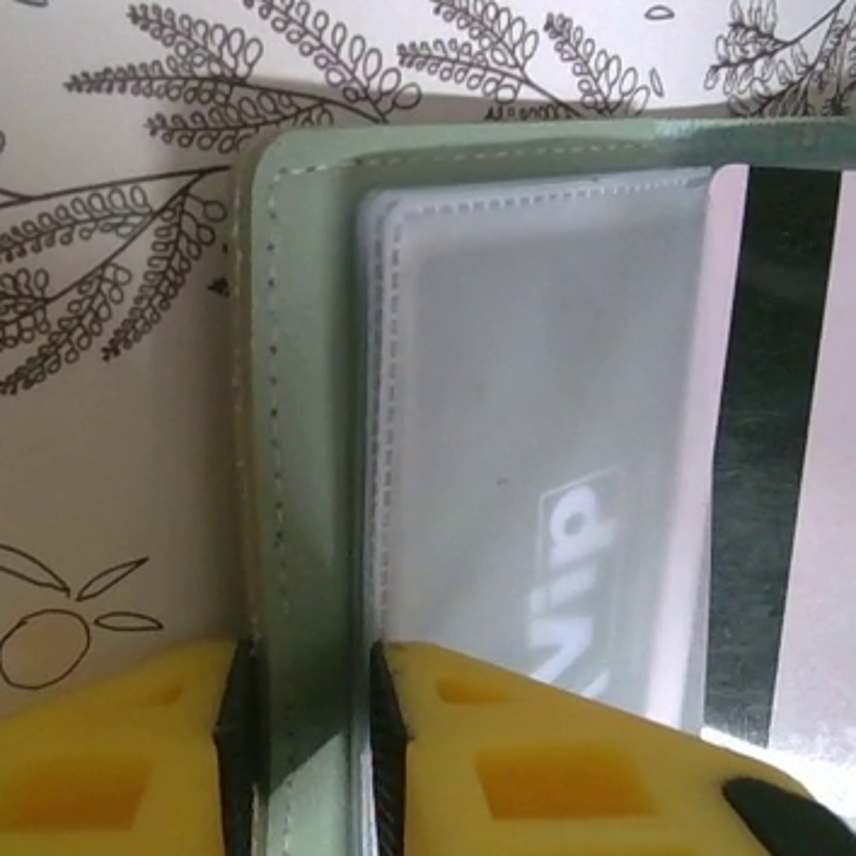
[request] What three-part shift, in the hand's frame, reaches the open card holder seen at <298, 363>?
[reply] Left 0.1 cm, up 3.1 cm, forward 0.9 cm
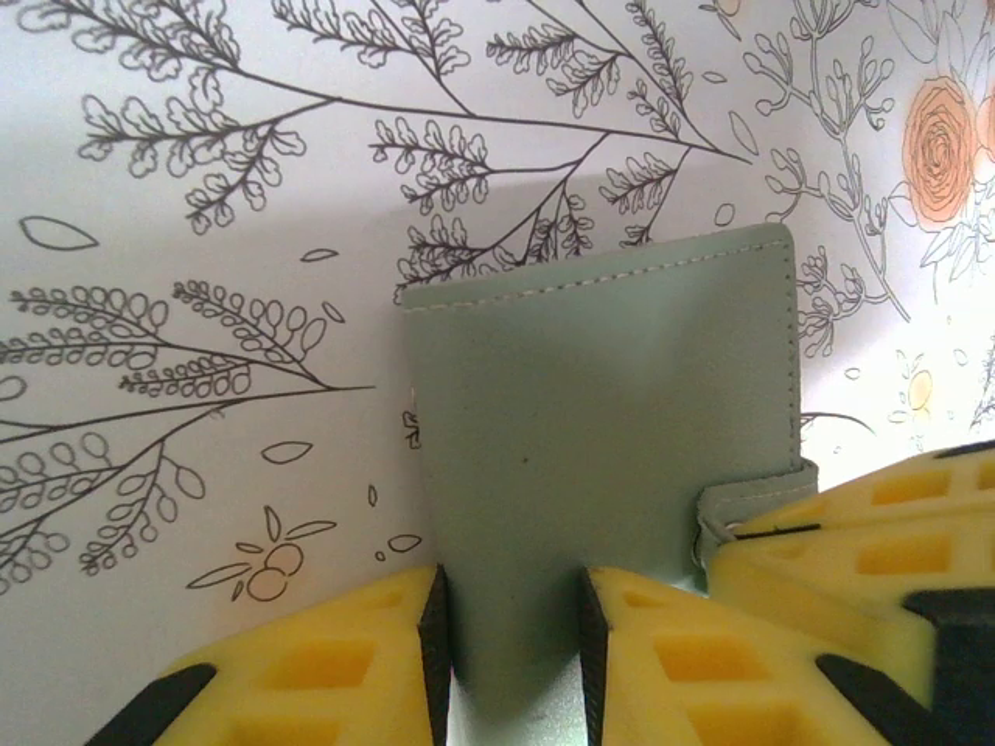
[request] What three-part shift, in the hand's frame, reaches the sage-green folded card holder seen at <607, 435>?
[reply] Right 1.4 cm, up 2.4 cm, forward 0.7 cm
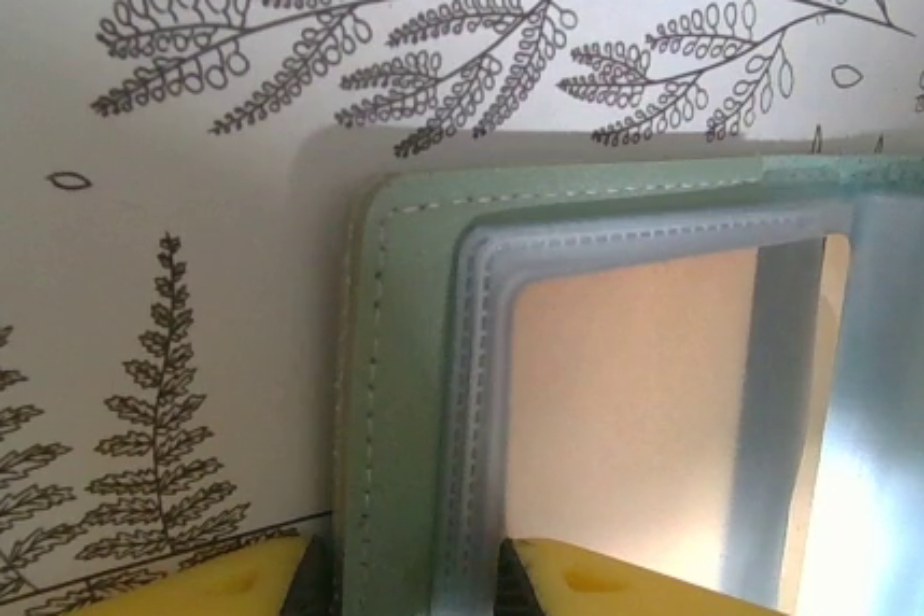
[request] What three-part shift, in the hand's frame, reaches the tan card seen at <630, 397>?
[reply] Right 2.6 cm, up 1.3 cm, forward 1.6 cm
